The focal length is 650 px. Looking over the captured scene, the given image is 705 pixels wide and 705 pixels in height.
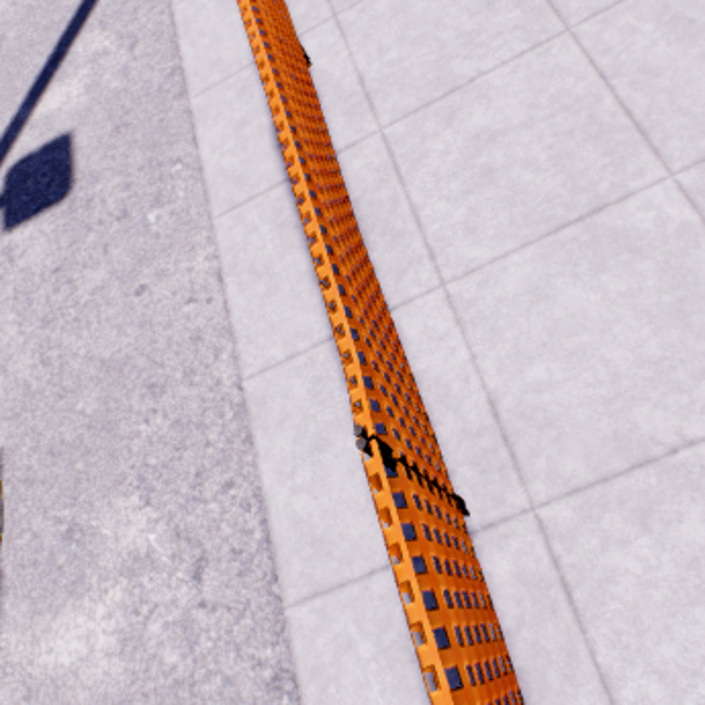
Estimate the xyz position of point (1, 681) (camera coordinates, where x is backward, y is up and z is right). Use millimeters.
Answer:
(-3807, -1816, -1917)

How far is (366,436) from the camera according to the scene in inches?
78.9

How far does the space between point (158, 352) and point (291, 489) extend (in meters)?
1.52

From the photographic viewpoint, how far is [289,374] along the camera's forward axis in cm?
361

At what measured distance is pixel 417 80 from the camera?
4.10 metres

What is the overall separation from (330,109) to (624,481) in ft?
9.88

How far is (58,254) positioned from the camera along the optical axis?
17.0ft

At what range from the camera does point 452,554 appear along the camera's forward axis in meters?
2.26

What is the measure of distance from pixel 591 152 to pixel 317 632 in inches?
108

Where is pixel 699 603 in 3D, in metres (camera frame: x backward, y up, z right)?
(-2.37, -0.95, 1.32)

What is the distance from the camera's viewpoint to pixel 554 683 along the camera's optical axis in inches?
97.7

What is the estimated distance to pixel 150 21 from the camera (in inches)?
237

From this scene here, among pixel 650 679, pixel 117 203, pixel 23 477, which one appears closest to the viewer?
pixel 650 679

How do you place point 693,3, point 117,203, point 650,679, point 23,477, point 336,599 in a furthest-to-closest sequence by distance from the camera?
point 117,203
point 23,477
point 693,3
point 336,599
point 650,679

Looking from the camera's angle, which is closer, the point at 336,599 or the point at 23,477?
the point at 336,599

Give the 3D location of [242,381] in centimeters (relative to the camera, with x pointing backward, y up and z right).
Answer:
(-374, -16, -60)

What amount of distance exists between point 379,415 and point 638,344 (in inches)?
53.9

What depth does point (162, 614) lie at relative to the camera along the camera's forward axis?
11.6 feet

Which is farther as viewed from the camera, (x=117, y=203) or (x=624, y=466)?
(x=117, y=203)

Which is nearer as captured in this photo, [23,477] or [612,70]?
[612,70]

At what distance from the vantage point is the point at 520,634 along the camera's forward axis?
2604 mm

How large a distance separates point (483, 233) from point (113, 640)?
9.57ft

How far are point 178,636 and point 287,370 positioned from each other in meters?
1.46
